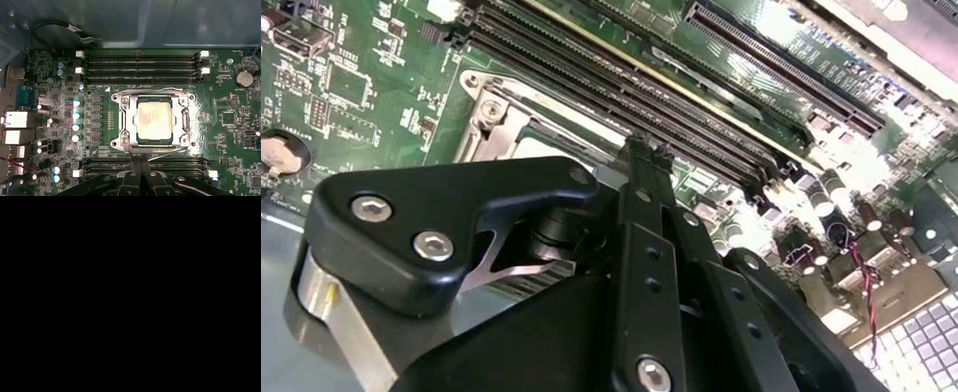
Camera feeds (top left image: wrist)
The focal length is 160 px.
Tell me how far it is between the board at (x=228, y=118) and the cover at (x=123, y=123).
That's roughly 12.9 cm.
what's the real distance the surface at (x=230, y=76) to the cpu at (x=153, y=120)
Roughly 11.4 cm in a straight line.
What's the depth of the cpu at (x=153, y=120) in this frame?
Roughly 18.8 cm from the viewpoint.
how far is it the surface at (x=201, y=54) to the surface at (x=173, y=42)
About 3.6 cm.
